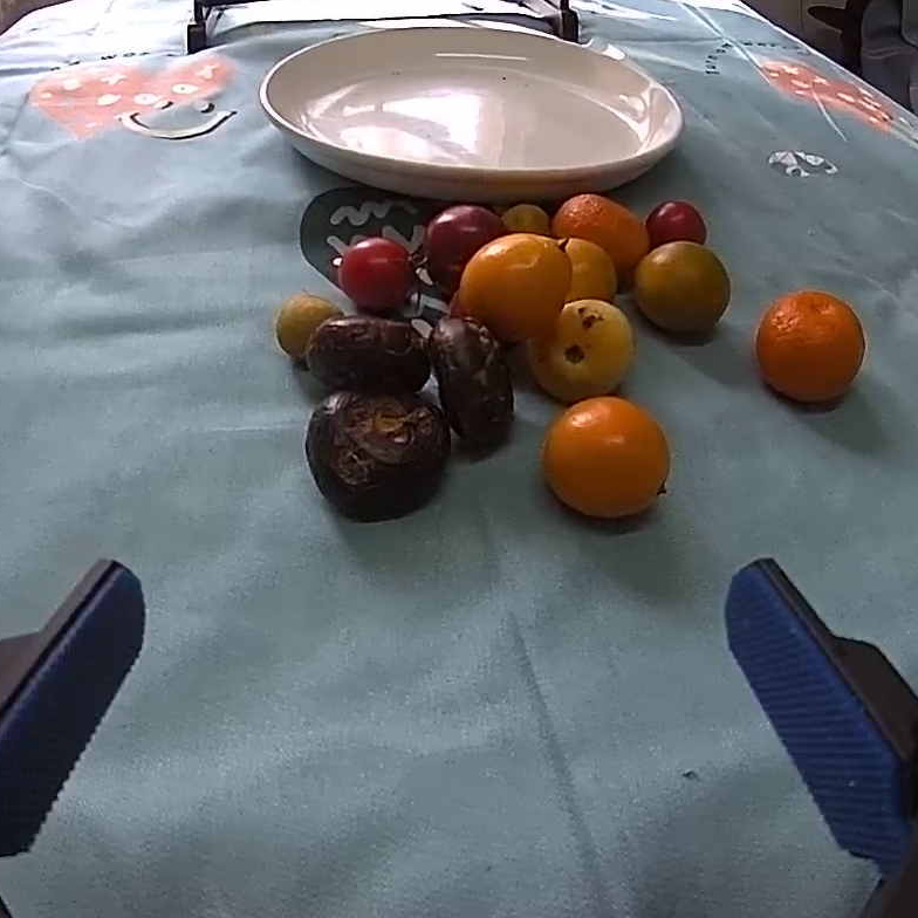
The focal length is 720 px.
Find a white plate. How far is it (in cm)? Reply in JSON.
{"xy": [422, 110], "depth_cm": 45.1}
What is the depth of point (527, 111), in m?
0.456
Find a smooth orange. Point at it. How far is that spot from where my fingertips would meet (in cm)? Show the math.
Where the fingertips would meet: at (431, 546), depth ≈ 13.1 cm
Smooth orange: at (604, 453), depth ≈ 20.7 cm
Forward = object depth − fingertip depth = 20.7 − 13.1 = 7.6 cm
Right of the fingertips ≈ 5.1 cm
Down from the fingertips ≈ -0.7 cm
Distance = √(forward² + right² + down²) = √(7.6² + 5.1² + (-0.7)²) = 9.2 cm
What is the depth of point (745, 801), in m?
0.140
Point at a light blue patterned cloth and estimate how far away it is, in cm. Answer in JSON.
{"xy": [434, 823], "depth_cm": 14.2}
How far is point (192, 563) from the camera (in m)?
0.202
